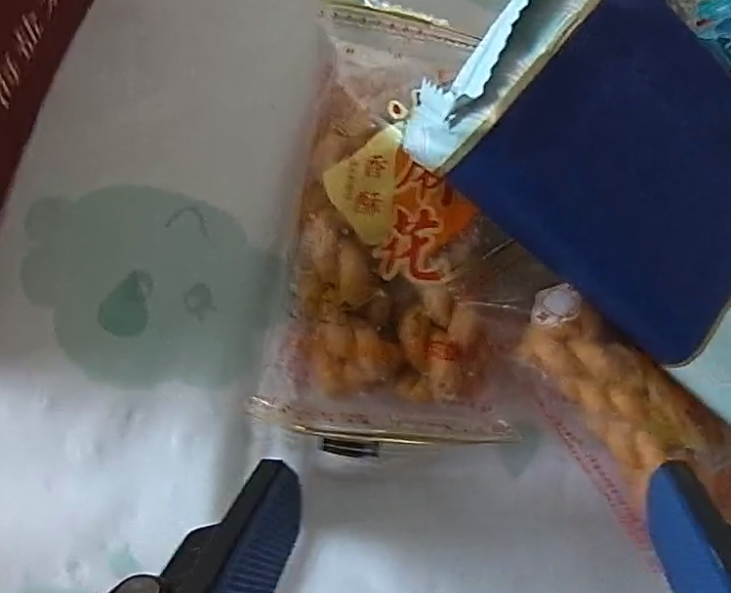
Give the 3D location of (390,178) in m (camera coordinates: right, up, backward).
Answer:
(0.005, 0.023, -0.115)

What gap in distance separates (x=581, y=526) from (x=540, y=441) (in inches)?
0.97

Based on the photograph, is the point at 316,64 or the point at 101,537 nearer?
the point at 101,537

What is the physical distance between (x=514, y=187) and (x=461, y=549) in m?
0.082

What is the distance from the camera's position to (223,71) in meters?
0.136

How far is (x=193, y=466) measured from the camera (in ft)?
0.403

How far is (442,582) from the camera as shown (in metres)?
0.126

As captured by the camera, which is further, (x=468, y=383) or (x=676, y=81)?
(x=468, y=383)

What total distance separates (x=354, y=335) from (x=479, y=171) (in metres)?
0.039

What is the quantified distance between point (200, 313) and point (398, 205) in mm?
49

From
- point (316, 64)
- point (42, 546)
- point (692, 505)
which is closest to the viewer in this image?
point (692, 505)

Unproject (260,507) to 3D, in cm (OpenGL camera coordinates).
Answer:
(-1.9, -3.6, -9.8)

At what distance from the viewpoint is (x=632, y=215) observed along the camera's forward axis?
97 millimetres

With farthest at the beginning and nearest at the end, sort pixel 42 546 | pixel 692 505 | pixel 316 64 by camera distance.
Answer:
pixel 316 64 → pixel 42 546 → pixel 692 505

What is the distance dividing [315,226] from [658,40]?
0.073 m

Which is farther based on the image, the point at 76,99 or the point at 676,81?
the point at 76,99

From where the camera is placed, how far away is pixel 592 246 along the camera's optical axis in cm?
9.8

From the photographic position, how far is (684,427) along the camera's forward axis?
4.38 inches

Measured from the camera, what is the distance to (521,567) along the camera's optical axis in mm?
128

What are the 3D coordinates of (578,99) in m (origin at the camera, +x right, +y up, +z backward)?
(0.035, 0.034, -0.093)

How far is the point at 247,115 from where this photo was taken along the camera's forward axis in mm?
135

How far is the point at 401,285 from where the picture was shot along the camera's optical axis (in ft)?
0.375
